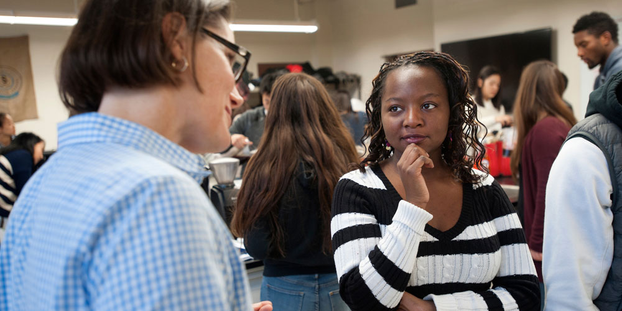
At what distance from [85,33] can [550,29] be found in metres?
5.79

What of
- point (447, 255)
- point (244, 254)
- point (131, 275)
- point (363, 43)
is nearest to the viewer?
point (131, 275)

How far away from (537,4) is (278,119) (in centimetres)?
496

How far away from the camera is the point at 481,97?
15.6 feet

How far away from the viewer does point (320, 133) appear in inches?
72.8

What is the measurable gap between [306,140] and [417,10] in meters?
6.54

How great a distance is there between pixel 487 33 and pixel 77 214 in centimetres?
652

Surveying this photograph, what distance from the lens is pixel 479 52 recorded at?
6348 mm

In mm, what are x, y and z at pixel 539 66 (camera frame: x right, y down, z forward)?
(1290, -500, 2654)

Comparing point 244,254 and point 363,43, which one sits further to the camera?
point 363,43

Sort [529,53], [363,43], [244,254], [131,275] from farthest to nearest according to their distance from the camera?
[363,43]
[529,53]
[244,254]
[131,275]

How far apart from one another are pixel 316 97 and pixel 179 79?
1232mm

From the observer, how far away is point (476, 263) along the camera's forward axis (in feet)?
3.70

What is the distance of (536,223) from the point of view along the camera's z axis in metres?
2.19

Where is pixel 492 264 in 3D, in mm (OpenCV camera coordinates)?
(443, 264, 1145)

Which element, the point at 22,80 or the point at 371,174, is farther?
the point at 22,80

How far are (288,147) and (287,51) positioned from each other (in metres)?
7.79

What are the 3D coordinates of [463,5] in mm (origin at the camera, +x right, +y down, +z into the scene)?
(2130, -2104, 6590)

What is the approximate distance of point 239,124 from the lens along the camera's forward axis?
394cm

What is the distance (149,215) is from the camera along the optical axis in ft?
1.79

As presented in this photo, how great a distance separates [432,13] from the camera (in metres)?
7.41

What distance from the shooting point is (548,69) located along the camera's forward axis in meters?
2.62

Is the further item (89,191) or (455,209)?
(455,209)
